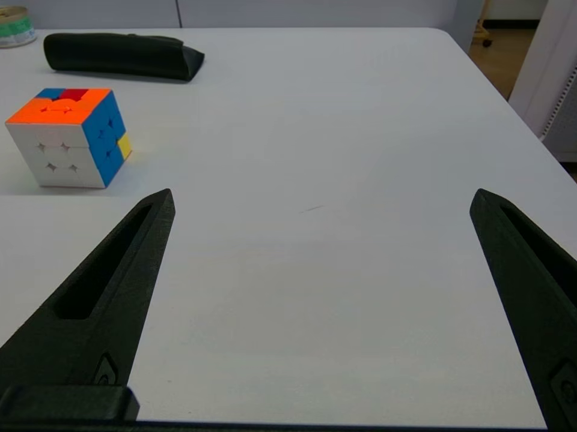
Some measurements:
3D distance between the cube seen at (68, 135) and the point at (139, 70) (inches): 7.9
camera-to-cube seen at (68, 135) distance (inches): 11.7
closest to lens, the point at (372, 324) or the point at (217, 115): point at (372, 324)
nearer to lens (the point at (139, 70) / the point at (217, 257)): point at (217, 257)
